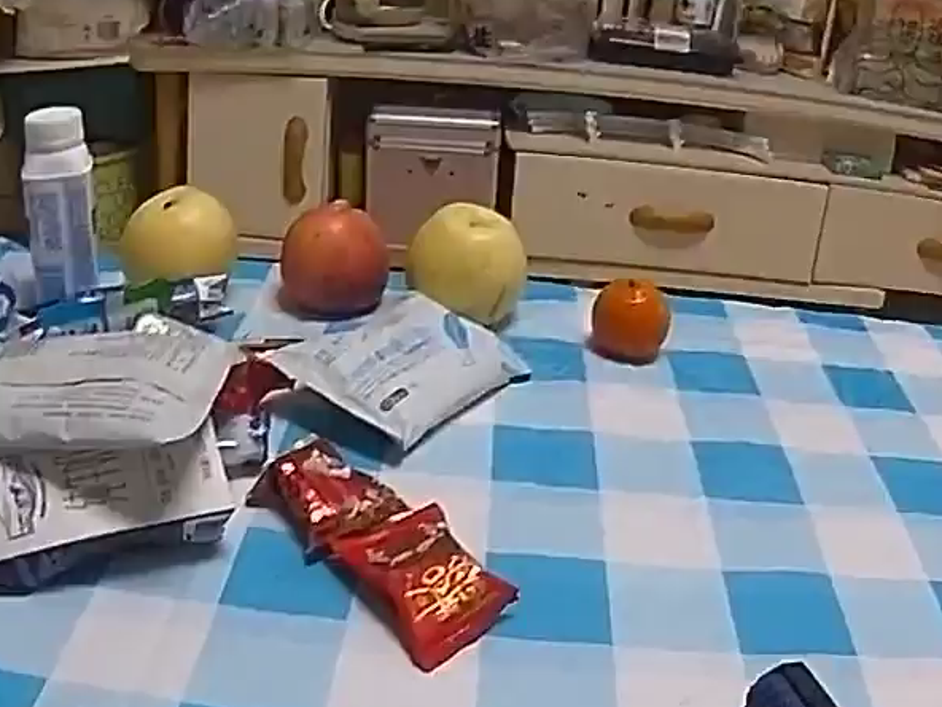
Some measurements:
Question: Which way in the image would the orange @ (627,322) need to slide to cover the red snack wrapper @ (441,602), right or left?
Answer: left

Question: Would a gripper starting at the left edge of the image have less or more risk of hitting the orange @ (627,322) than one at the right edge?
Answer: less

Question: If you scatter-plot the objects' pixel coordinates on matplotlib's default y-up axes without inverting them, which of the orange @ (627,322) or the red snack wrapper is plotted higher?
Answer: the red snack wrapper

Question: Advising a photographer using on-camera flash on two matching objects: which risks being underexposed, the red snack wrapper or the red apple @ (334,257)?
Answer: the red apple

